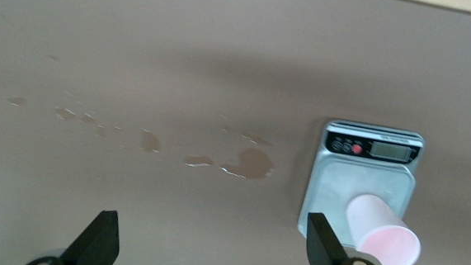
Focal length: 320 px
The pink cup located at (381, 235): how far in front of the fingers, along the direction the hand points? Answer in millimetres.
About 227 millimetres along the axis.
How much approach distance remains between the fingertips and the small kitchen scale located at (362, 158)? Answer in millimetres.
296 millimetres along the approach axis.
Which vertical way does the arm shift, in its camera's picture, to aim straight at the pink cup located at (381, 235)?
Down, in the image.
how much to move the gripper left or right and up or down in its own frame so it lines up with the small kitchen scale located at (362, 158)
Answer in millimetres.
It's 196 millimetres to the right and 52 millimetres down.
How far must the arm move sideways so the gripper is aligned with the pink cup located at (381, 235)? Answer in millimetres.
It's 196 millimetres to the right.
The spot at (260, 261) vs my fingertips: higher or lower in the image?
The spot at (260, 261) is lower in the image.
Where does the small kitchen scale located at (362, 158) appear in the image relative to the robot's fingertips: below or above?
The small kitchen scale located at (362, 158) appears above the robot's fingertips in the image.
